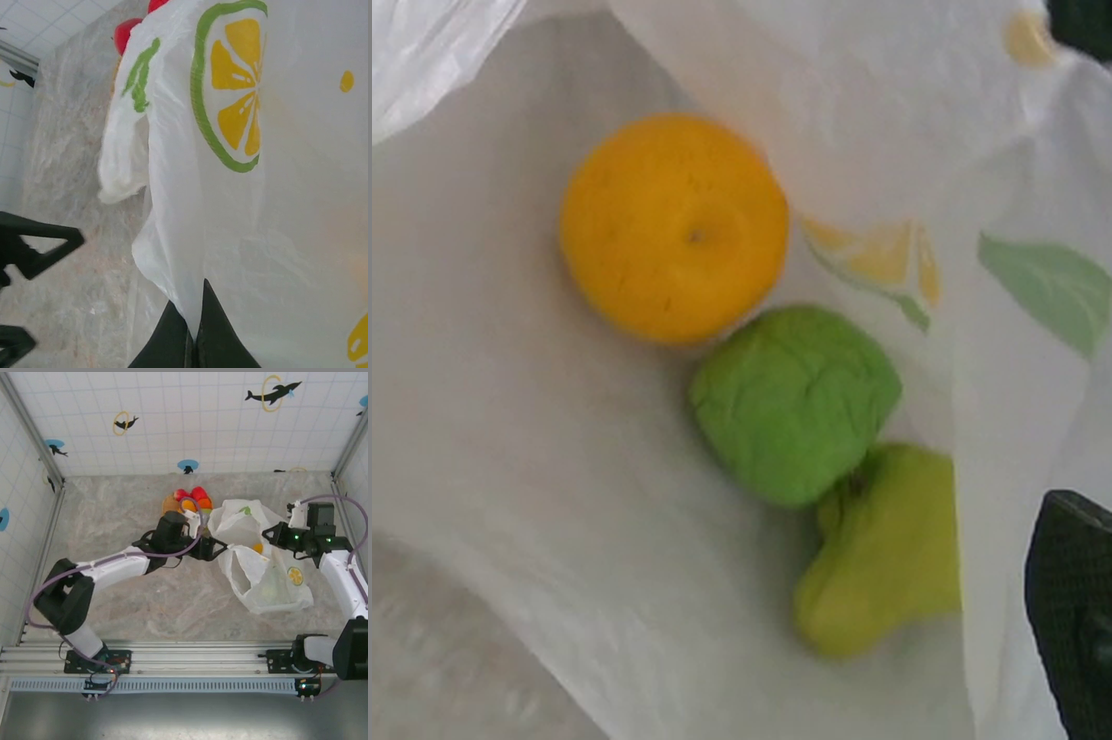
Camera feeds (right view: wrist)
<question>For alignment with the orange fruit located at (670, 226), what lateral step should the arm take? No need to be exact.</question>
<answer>Right by 5 mm</answer>
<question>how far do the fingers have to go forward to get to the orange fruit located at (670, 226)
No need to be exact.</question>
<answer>169 mm</answer>
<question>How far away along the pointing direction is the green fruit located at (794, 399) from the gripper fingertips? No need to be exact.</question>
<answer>155 mm</answer>
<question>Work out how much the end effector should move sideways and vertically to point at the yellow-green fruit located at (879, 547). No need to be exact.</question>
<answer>Right by 77 mm, down by 144 mm</answer>
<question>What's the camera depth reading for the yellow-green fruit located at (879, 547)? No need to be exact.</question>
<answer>279 mm</answer>
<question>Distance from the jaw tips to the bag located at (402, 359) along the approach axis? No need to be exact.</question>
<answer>141 mm</answer>
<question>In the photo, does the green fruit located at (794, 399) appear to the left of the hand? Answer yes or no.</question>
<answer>No</answer>
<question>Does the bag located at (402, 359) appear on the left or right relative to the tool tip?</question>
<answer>Left</answer>
